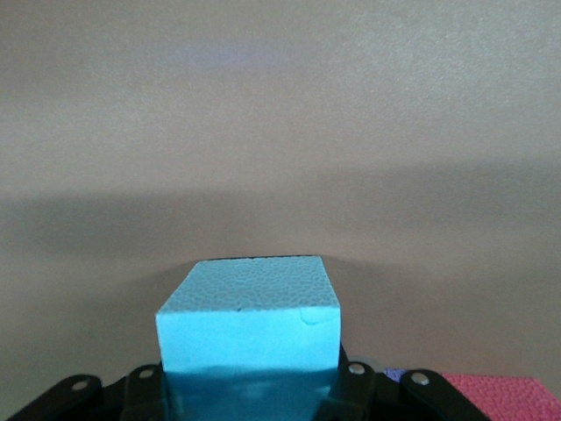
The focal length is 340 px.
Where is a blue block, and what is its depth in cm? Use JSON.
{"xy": [250, 326], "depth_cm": 11.2}
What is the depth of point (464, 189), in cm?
16.1
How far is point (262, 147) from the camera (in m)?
0.159
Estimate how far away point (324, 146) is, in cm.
15.9
